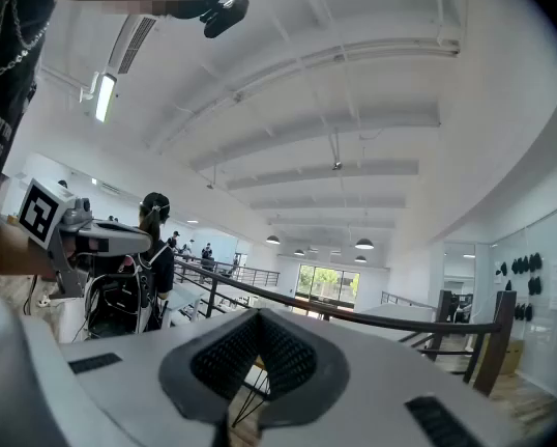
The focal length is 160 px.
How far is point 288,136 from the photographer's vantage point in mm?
2741

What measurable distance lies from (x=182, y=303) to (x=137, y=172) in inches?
143.38

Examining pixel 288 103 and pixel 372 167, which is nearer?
pixel 288 103

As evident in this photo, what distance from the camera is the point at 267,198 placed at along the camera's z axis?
5.865 metres

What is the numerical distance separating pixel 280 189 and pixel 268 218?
7.053ft

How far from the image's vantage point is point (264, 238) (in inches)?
272.01

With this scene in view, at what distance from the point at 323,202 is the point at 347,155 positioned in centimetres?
218.3

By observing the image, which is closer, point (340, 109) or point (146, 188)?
point (340, 109)

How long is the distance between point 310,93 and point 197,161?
11.045 feet

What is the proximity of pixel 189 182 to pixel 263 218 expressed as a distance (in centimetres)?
350.5

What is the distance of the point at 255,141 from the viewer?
3.070m

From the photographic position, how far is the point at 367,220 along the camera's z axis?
18.283ft

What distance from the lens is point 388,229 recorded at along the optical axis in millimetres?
5433

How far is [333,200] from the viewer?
502.3 centimetres

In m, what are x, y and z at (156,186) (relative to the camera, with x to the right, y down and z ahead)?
(-3.137, -1.008, 3.337)

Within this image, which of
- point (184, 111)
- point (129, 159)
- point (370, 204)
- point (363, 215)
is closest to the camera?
point (184, 111)

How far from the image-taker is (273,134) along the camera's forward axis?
9.215 ft

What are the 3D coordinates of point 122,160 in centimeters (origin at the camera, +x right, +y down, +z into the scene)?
(-357.3, -153.4, 250.1)

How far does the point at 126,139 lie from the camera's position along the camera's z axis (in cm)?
246.3

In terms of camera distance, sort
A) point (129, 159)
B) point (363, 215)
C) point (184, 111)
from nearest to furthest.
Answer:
point (184, 111)
point (129, 159)
point (363, 215)

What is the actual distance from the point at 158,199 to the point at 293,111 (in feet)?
8.098

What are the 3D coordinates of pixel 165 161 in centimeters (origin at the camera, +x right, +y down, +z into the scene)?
(-297.9, -170.0, 340.9)

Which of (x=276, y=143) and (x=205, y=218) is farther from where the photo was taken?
(x=205, y=218)
